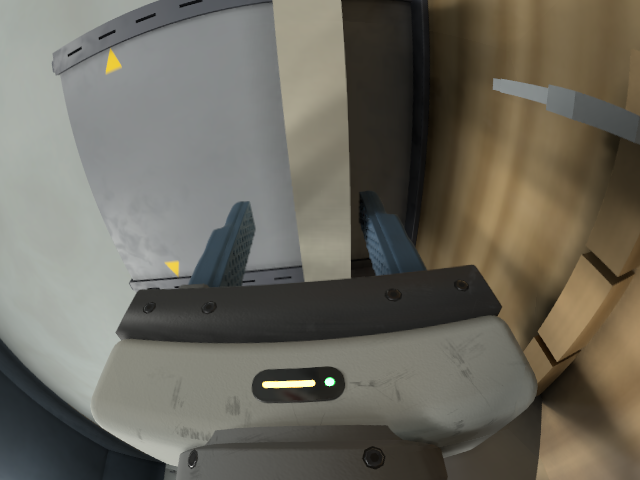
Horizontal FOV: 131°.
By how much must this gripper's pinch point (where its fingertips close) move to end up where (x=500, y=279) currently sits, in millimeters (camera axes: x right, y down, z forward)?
(137, 45, 6)

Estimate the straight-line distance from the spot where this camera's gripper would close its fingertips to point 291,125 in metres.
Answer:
0.07

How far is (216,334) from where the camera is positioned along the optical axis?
64mm

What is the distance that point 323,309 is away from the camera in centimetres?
6.9

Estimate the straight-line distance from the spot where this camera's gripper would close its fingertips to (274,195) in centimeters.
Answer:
15.3

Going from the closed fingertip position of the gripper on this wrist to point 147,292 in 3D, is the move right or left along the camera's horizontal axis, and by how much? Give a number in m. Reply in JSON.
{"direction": "left", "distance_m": 0.047}

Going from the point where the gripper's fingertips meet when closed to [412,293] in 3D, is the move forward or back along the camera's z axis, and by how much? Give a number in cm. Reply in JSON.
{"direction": "back", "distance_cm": 9.1}

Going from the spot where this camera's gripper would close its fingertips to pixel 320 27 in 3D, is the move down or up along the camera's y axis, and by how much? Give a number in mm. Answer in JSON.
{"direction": "up", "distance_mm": 58}

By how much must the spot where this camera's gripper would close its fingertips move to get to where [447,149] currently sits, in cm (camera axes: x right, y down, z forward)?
(12.3, -6.4, 6.2)

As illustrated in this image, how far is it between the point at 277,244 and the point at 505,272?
0.839 feet

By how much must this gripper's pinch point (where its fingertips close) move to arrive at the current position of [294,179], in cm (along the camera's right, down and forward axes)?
(-0.2, -0.7, -5.2)

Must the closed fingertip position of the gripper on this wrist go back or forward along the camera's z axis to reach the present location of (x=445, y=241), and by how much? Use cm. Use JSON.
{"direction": "forward", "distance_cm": 9.1}

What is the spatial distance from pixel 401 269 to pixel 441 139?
18.9 centimetres

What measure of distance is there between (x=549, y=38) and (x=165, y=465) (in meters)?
3.62

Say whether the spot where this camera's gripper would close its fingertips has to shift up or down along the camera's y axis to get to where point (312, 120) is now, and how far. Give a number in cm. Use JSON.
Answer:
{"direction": "up", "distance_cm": 2.8}

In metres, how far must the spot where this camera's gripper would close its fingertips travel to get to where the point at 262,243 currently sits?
0.19

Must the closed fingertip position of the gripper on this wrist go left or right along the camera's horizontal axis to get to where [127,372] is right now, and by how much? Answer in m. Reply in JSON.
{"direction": "left", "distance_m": 0.039}

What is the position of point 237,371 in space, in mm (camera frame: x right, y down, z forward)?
(-18, 29, 54)

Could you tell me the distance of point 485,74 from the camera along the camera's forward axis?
0.476 feet

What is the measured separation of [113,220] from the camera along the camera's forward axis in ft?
0.98
